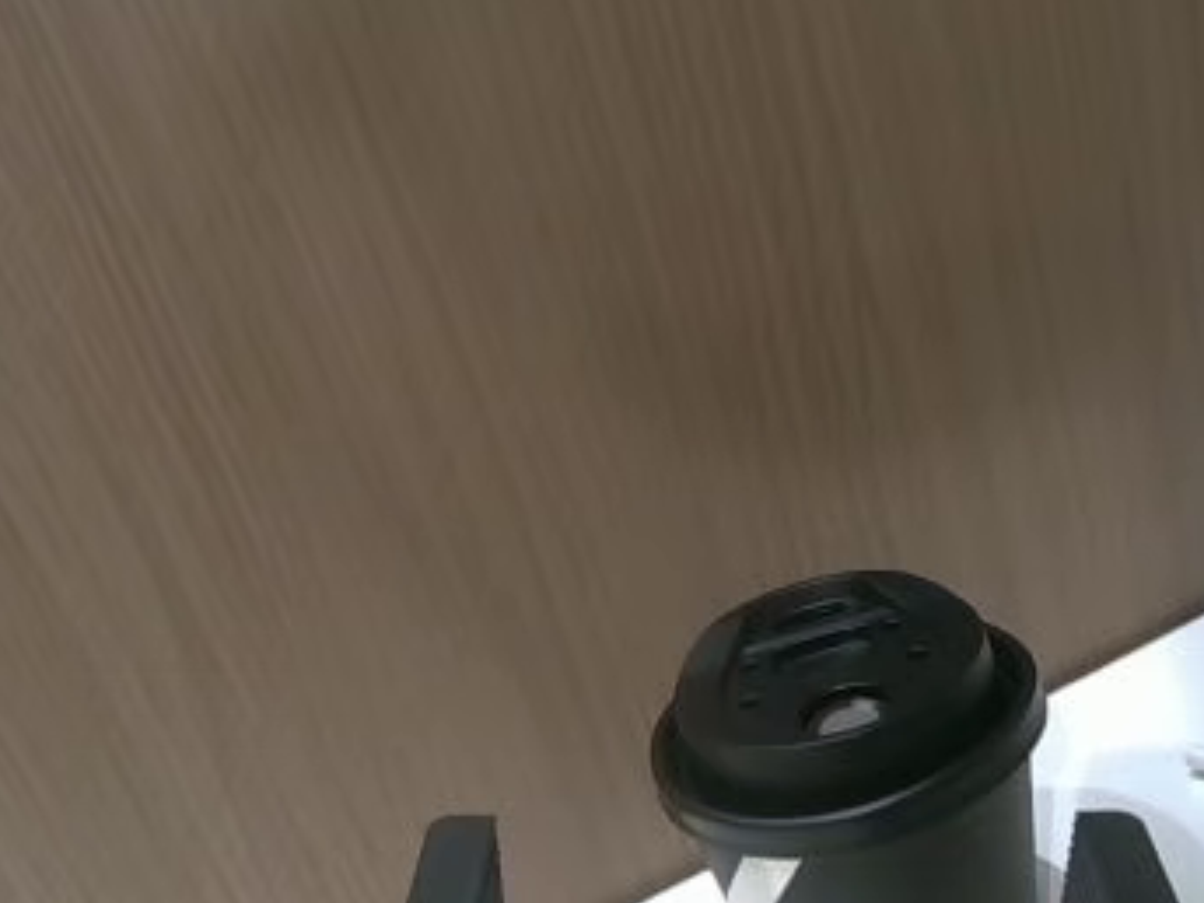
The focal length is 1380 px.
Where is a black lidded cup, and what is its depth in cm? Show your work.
Position in the image: (880, 887)
Endpoints: (691, 836), (1034, 836)
Size in pixels = 1034 - 691 = 343 px
Real size ≈ 7.8 cm
Depth = focal length × real size / size in pixels = 1380 × 7.8 / 343 = 31.4 cm
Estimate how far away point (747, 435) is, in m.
0.399
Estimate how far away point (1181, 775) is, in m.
0.413
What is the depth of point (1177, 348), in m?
0.454
